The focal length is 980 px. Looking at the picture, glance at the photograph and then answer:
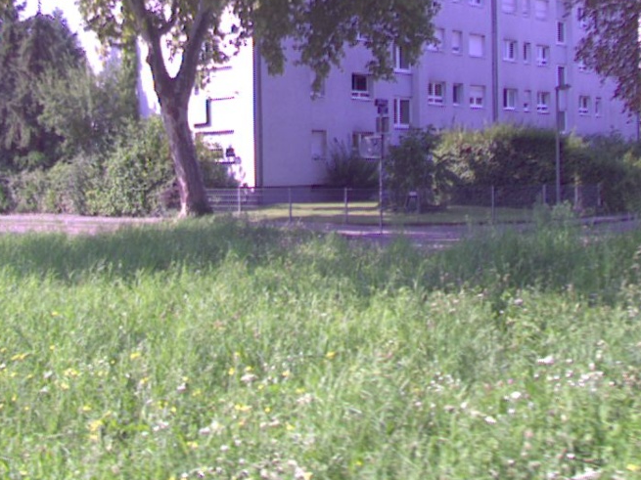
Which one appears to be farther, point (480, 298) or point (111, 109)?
point (111, 109)

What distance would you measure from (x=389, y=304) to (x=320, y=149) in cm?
3822

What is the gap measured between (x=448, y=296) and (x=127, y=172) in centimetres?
3354

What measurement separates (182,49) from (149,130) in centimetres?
401

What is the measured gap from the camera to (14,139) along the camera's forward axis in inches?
1739

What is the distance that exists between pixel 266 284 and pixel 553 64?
5513 centimetres

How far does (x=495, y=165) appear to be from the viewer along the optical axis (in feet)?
128

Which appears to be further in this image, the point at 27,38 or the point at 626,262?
the point at 27,38

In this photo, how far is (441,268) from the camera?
8.45 meters

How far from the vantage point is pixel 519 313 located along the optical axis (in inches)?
269

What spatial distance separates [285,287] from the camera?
7.17 m

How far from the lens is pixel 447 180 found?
35.1 metres

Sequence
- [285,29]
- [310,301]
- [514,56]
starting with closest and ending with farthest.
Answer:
[310,301], [285,29], [514,56]

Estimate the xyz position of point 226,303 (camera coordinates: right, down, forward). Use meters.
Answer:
(-0.68, 0.44, 7.06)

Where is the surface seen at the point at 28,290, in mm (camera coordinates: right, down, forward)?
(-2272, 382, 7557)

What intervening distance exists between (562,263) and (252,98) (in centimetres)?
3379

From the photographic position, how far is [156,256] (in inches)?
403

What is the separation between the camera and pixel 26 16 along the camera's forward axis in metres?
44.1

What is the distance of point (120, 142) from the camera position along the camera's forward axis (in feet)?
130

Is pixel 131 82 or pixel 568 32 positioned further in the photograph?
pixel 568 32

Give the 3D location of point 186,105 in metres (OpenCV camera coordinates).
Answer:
(-4.13, -4.06, 29.79)

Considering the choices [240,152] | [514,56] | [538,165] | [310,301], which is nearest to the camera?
[310,301]

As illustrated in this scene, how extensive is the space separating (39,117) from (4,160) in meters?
3.58
